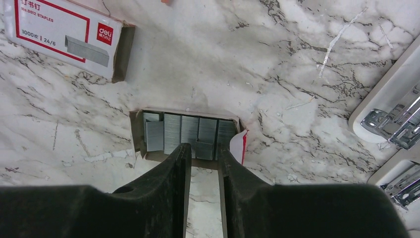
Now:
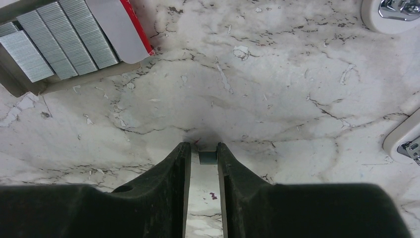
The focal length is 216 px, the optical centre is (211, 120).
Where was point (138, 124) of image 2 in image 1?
[197, 194]
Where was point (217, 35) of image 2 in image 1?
[281, 164]
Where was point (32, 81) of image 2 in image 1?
[147, 150]
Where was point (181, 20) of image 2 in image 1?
[264, 149]
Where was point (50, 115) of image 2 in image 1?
[133, 167]
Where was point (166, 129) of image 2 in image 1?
[215, 203]
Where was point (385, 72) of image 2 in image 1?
hidden
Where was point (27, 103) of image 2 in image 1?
[121, 154]
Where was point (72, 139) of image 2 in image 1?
hidden
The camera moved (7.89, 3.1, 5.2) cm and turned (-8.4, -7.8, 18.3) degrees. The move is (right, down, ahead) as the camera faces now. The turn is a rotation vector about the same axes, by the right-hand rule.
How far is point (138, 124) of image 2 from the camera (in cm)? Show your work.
In image 1: (197, 194)
Lens distortion: small
With the camera's turn undone = (197, 194) rotated by (8.4, 7.8, -18.3) degrees = (244, 157)
Disparity in x = 244 - 138 = 106 px
Pixels from centre = 244 - 211 = 33 px
Depth = (focal length * move right - pixels from centre * move ahead) / disparity = (216 * 7.89 - 33 * 5.2) / 106 = (1704.24 - 171.6) / 106 = 1532.64 / 106 = 14.5 cm
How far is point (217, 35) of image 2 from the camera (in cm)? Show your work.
In image 1: (281, 164)
Lens distortion: small
With the camera's turn undone = (281, 164) rotated by (8.4, 7.8, -18.3) degrees = (320, 104)
Disparity in x = 320 - 217 = 103 px
Pixels from centre = 320 - 211 = 109 px
Depth = (focal length * move right - pixels from centre * move ahead) / disparity = (216 * 7.89 - 109 * 5.2) / 103 = (1704.24 - 566.8) / 103 = 1137.44 / 103 = 11.0 cm
